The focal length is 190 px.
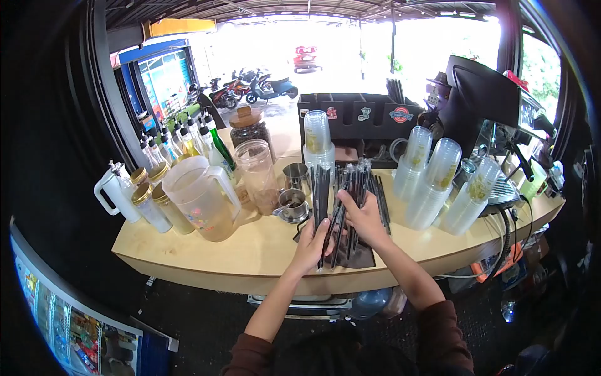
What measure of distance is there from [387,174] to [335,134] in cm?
23.0

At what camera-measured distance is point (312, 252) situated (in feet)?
1.08

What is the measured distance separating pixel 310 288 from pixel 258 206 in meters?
0.28

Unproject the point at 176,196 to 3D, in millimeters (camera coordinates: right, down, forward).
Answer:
(-285, 6, 360)

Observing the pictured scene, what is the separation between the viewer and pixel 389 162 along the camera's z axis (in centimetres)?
64.2

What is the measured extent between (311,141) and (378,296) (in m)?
0.88

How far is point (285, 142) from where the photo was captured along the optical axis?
0.85 m

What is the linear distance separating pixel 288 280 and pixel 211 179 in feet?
0.91

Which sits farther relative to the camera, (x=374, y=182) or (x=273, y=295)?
(x=374, y=182)

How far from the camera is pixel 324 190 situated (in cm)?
34.5

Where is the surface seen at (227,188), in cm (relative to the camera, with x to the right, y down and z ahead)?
(-17.4, -1.3, 41.0)

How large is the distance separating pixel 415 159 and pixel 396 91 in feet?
0.88

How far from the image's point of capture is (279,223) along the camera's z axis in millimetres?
539

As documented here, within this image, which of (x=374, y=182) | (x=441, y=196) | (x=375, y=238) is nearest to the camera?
(x=375, y=238)

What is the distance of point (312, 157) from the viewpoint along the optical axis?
0.55m

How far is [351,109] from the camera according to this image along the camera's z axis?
55.9 centimetres

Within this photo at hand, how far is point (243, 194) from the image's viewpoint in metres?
0.63

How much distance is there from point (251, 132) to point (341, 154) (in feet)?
1.07

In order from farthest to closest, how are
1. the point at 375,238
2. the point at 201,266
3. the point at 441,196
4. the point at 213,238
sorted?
1. the point at 213,238
2. the point at 201,266
3. the point at 441,196
4. the point at 375,238

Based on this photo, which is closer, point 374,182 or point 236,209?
point 236,209

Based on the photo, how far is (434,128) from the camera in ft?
1.69

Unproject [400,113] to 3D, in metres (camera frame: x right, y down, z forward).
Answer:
(0.315, -0.263, 0.536)

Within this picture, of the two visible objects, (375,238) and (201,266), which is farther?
(201,266)
